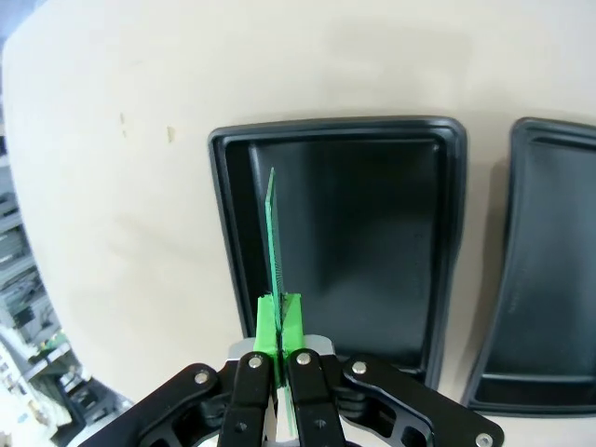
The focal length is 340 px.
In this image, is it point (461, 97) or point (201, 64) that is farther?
point (201, 64)

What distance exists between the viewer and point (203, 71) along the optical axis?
0.676ft

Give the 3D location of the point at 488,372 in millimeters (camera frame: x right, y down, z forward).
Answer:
(136, 102, 201)

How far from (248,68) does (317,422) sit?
19.4 centimetres

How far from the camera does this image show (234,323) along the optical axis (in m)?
0.28

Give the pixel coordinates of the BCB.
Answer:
(272, 241)

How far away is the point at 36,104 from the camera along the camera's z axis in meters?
0.30

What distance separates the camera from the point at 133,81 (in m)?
0.23

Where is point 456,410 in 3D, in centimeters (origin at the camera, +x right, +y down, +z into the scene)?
(4.4, 5.0, 7.7)

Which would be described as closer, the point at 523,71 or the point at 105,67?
the point at 523,71

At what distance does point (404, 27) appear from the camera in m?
0.15

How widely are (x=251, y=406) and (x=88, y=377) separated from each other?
2.85 metres

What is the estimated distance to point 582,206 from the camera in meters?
0.14

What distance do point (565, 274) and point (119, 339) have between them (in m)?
0.47

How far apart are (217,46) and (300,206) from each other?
0.395 ft

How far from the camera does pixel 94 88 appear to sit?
0.25 metres

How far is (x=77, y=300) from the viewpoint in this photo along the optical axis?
0.40 m

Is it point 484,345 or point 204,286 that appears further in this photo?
point 204,286

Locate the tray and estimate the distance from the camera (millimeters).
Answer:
(334, 127), 159 millimeters
